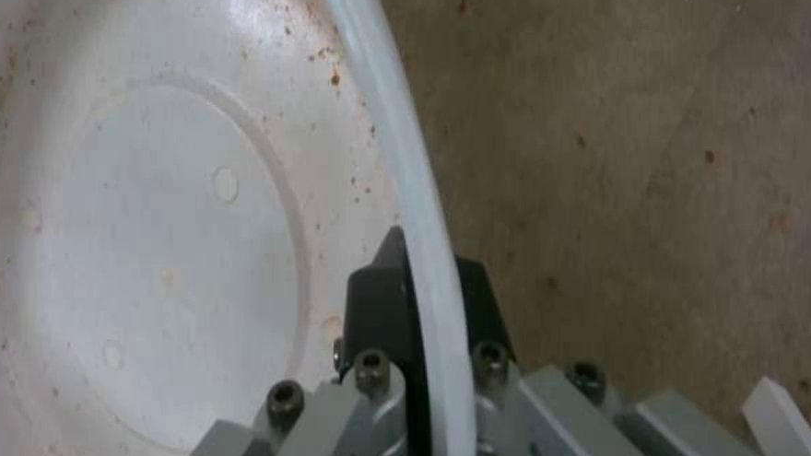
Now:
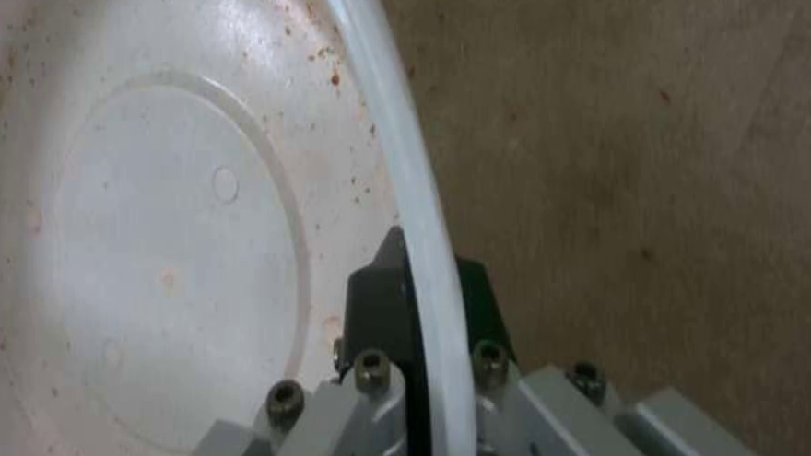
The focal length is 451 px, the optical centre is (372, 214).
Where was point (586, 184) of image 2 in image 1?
[504, 209]
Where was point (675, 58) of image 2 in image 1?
[593, 107]
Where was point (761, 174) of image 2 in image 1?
[655, 227]
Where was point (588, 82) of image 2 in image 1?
[514, 114]
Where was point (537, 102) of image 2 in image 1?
[467, 124]
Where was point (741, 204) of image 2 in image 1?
[636, 251]
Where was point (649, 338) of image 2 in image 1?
[546, 360]
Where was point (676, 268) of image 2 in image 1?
[576, 300]
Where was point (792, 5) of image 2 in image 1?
[692, 80]
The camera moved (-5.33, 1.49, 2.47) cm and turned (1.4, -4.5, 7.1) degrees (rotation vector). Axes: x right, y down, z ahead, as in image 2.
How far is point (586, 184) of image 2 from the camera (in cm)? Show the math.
Same point in image 1: (504, 209)
Lens distortion: small
Without the rotation = (504, 209) rotated by (-1.4, 4.5, -7.1) degrees = (542, 201)
Parallax in x = 542 - 586 = -44 px
Pixels from centre = 542 - 372 = 170 px
Depth = (focal length · move right - pixels from centre · move ahead) / parallax = (451 · (-5.33) - 170 · 2.47) / (-44) = (-2403.83 - 419.9) / (-44) = -2823.73 / (-44) = 64.2 cm
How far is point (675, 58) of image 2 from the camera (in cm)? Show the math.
Same point in image 1: (593, 107)
Lens distortion: small, but non-square pixels can throw off triangulation
Estimated depth ≈ 58.8 cm
